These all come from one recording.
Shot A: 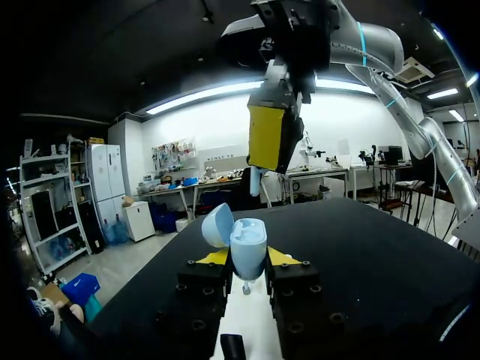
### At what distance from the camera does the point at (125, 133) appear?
253 centimeters

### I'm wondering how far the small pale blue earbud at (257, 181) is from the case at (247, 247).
5 centimeters

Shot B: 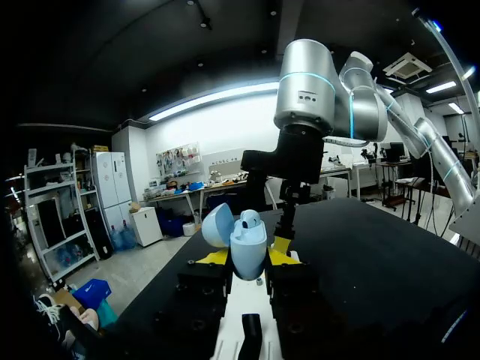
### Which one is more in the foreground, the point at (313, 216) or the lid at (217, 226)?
the lid at (217, 226)

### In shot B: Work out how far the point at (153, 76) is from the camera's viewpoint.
215 centimeters

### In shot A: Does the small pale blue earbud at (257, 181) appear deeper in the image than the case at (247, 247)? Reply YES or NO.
YES

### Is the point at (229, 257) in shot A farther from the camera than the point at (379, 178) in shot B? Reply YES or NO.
NO

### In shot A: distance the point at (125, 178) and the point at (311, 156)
383 centimeters

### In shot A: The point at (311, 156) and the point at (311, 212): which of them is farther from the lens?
the point at (311, 156)

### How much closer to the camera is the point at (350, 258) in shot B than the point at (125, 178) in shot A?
239 centimeters

